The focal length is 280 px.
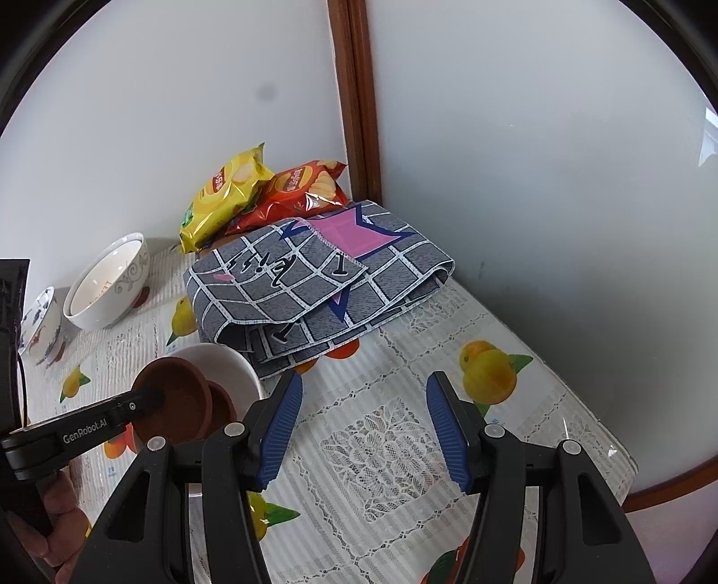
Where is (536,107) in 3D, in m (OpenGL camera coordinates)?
(0.191, 0.222, -0.203)

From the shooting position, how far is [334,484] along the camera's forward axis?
176 mm

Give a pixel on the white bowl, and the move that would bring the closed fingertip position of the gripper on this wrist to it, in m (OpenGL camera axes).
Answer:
(225,360), offset (-0.110, -0.005, -0.065)

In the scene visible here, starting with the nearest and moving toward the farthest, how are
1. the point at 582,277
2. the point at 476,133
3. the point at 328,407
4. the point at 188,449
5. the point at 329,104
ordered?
the point at 188,449 → the point at 328,407 → the point at 582,277 → the point at 476,133 → the point at 329,104

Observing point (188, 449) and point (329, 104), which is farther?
point (329, 104)

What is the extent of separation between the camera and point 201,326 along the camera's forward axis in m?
0.219

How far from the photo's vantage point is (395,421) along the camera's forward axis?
207 mm

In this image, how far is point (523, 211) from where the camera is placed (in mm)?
303

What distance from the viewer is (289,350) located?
233 mm

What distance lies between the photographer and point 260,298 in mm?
258

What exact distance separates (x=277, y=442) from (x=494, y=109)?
1.273 feet

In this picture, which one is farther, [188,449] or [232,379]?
[232,379]

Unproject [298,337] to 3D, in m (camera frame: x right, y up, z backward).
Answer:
(-0.060, -0.028, -0.244)

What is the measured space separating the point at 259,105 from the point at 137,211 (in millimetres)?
296

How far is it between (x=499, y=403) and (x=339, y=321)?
16.3 cm

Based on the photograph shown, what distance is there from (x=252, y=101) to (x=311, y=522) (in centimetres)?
59.0

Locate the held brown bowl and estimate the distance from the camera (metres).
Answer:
[173, 400], 0.162 metres

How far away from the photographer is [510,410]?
20.0 cm

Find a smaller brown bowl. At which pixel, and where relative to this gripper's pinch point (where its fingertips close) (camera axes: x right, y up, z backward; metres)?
[222, 404], offset (-0.106, -0.036, -0.047)

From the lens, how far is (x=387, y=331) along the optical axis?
26.6 cm
